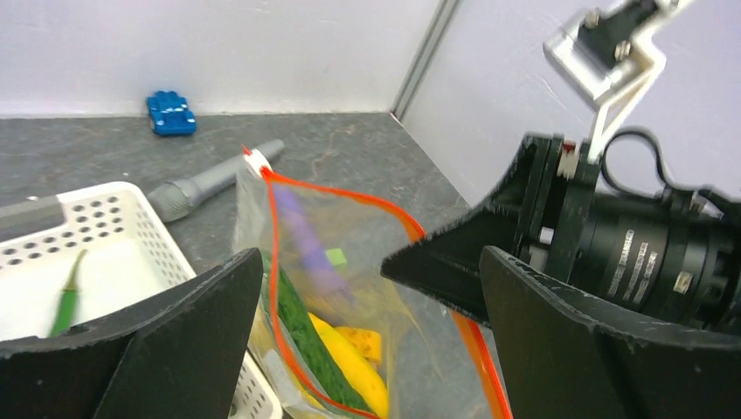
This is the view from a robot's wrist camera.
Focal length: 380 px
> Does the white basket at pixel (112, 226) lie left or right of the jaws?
left
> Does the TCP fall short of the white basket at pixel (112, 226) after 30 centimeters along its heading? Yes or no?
no
